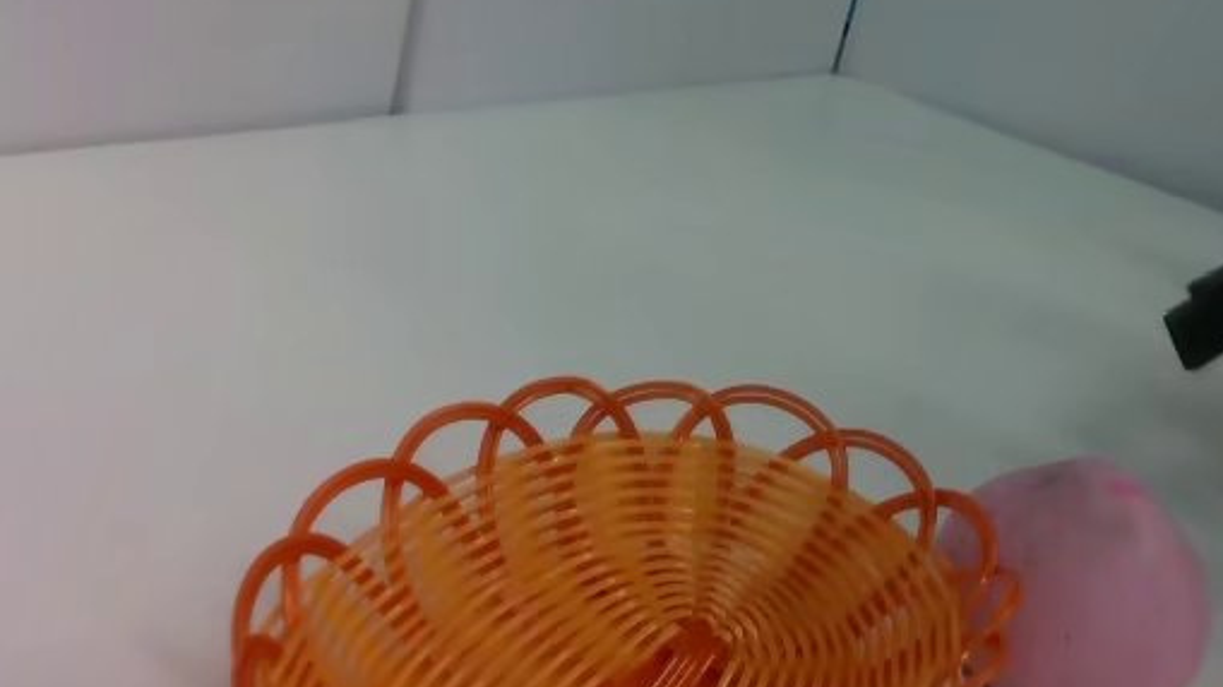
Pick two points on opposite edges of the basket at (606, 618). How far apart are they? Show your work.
Actual span ~ 14.2 cm
Edges: (239, 595), (1017, 595)
Apparent span = 1017 - 239 = 778 px
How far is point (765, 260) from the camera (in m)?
0.55
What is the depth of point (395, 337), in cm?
41.7
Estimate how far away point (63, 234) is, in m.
0.43
